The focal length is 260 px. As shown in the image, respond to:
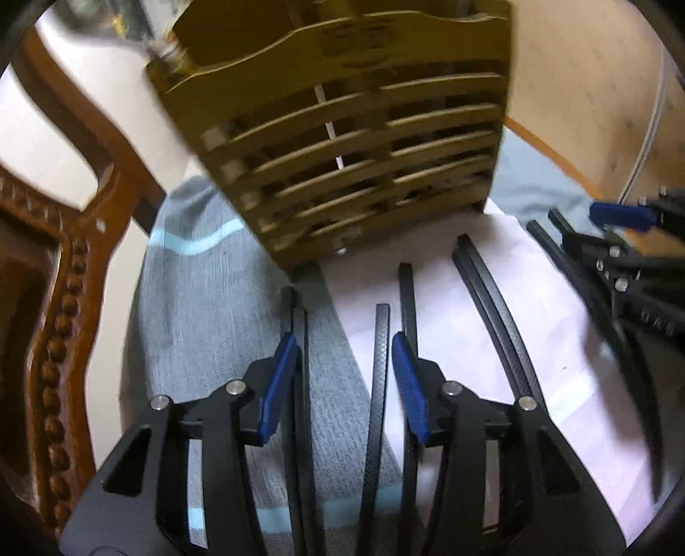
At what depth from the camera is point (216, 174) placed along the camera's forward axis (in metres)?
0.080

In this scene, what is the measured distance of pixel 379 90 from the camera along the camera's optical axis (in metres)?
0.074

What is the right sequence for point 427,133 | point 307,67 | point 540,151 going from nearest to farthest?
point 307,67 → point 427,133 → point 540,151

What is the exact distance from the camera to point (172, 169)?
109.2cm

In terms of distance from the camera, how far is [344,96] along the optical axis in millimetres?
74

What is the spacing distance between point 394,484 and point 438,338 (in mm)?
71

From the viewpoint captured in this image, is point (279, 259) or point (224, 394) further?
point (279, 259)

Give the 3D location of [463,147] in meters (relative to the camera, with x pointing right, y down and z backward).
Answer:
(0.056, -0.058, -0.104)

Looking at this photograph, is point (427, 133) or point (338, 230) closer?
point (427, 133)

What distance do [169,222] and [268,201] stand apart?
153 millimetres

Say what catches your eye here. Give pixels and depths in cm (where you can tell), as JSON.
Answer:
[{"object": "carved wooden chair", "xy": [56, 265]}, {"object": "slatted wooden utensil holder", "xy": [351, 141], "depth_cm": 9.0}]

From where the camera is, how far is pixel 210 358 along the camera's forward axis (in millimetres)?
134

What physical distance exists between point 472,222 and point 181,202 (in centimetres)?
24.5

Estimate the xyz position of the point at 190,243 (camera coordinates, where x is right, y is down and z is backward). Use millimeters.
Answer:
(-128, -23, -193)

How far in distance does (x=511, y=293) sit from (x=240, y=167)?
0.135 meters

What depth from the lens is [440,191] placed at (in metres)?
0.127

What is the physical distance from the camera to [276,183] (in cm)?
9.7

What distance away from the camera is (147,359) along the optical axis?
13.5 centimetres
